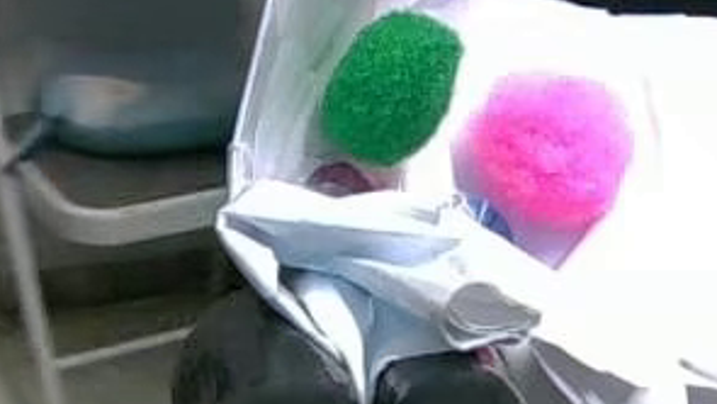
(1) Quick check: how far is the crumpled white paper at (640,215) from the pink pompom at (548,149)?
(A) 1.2 inches
(B) 0.6 inches
(C) 4.9 inches
(D) 2.5 inches
Solution: (B) 0.6 inches
(2) For a two-finger grasp, how wide is the green pompom at (390,88), in inches?
Solution: 0.5 inches
(3) What's the minimum gripper opening that fits around the pink pompom at (548,149)?
(A) 0.7 inches
(B) 1.6 inches
Solution: (A) 0.7 inches
(4) So how far away from us is the pink pompom at (548,149) in this picture?
(A) 1.0 inches
(B) 4.3 inches
(C) 2.1 inches
Solution: (B) 4.3 inches
